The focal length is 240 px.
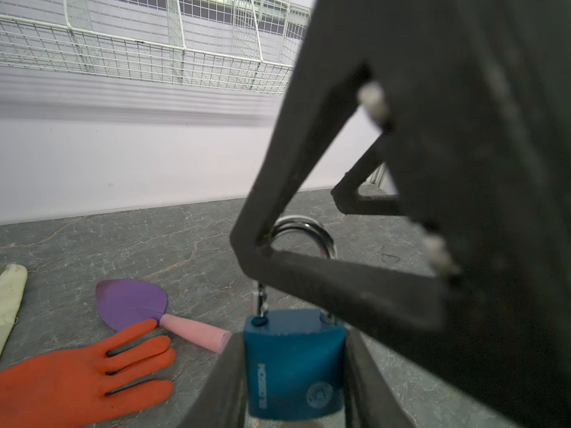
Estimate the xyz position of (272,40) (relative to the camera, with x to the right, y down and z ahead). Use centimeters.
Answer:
(-2.6, -33.8, 49.6)

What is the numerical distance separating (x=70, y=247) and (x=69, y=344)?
0.18m

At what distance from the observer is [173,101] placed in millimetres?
494

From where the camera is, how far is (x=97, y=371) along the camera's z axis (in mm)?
265

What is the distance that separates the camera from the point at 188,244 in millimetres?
470

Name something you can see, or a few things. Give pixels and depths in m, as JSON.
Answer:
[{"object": "blue padlock", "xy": [293, 366], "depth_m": 0.084}]

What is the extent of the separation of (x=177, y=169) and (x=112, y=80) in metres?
0.19

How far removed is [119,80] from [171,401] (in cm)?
49.0

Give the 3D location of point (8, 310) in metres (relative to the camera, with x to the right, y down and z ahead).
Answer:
(-0.354, 0.115, 0.316)

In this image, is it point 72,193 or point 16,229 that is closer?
point 16,229

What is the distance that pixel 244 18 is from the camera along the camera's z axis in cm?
44.5

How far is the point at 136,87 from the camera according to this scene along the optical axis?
457mm

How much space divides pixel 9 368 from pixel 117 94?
40.8cm

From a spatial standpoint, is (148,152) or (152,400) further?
(148,152)

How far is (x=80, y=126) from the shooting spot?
0.45 m

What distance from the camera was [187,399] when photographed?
0.909 feet

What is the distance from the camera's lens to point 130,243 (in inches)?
17.69

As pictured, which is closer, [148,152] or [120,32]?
[120,32]
